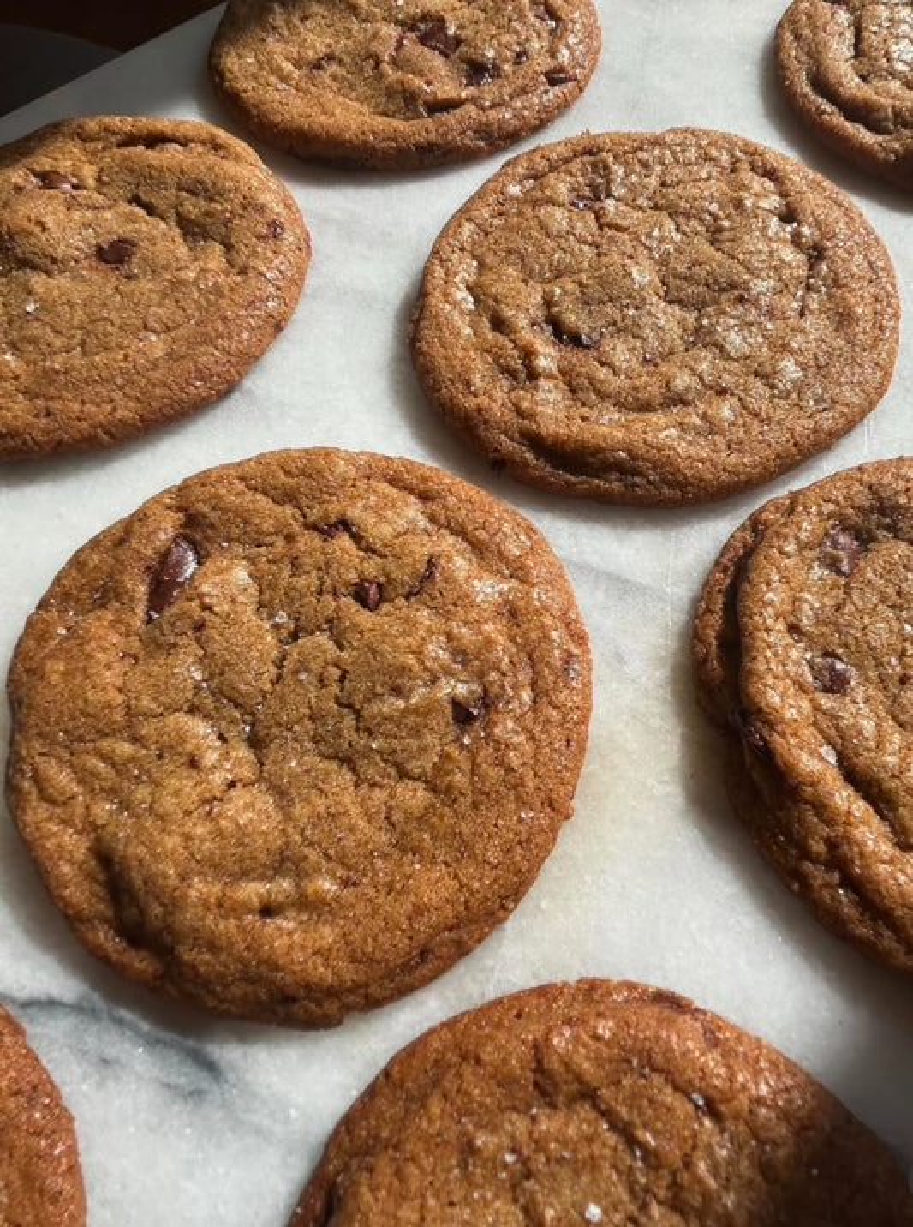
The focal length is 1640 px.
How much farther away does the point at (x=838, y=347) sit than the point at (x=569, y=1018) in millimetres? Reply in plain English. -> The front-to-back separation from the point at (x=569, y=1018) back to the point at (x=838, y=347) is 53 millimeters.
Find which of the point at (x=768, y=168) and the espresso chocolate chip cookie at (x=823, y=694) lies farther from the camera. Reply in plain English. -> Of the point at (x=768, y=168) and the espresso chocolate chip cookie at (x=823, y=694), the camera is farther from the point at (x=768, y=168).
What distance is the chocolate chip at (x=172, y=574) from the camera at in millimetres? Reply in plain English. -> Looking through the camera, the chocolate chip at (x=172, y=574) is about 261 millimeters away.
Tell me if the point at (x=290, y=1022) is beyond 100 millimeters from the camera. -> Yes.
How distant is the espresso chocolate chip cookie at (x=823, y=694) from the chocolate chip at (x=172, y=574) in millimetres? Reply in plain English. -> The direct distance between the chocolate chip at (x=172, y=574) and the espresso chocolate chip cookie at (x=823, y=694) works out to 103 millimeters.
